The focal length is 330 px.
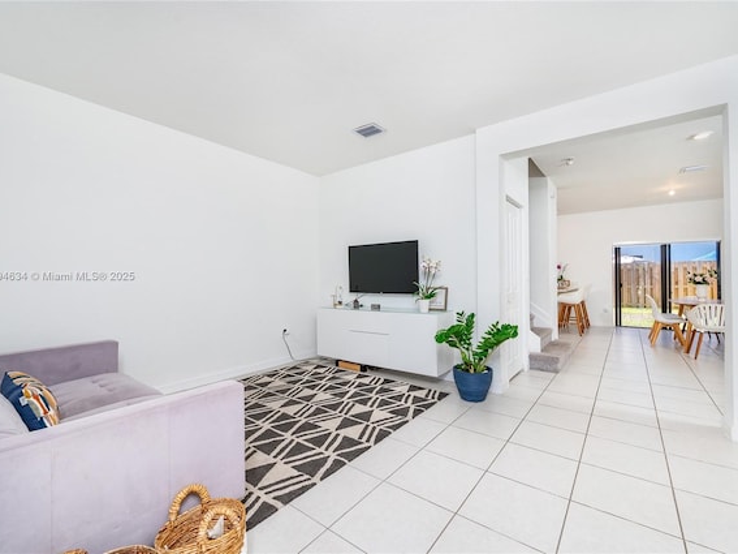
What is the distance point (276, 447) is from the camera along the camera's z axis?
228 cm

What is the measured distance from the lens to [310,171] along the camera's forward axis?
471 cm

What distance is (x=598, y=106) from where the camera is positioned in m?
2.59

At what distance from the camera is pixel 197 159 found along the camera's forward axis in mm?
3598

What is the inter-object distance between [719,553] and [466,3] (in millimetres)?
2811

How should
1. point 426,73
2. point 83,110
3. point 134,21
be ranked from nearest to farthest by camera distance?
point 134,21 < point 426,73 < point 83,110

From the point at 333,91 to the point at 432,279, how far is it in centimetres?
214

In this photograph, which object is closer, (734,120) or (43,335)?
(734,120)

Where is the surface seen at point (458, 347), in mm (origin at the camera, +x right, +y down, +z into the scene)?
(867, 673, 3127)

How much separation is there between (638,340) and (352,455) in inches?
232

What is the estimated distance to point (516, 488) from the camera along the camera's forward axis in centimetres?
175

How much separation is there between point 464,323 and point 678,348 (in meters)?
4.03

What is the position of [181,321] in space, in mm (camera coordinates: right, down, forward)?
(-1891, 452, 3462)

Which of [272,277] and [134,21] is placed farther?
[272,277]

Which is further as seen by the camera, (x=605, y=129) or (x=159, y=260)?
(x=159, y=260)

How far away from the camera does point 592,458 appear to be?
78.9 inches

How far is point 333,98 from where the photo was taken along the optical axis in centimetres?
280

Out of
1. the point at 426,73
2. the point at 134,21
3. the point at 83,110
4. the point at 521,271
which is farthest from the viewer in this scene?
the point at 521,271

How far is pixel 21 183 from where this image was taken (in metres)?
2.63

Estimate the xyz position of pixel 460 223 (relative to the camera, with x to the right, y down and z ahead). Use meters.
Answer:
(1.01, -0.58, 3.58)

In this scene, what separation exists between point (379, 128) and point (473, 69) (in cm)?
118

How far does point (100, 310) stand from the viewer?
9.76 ft

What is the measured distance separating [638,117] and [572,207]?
5061 millimetres
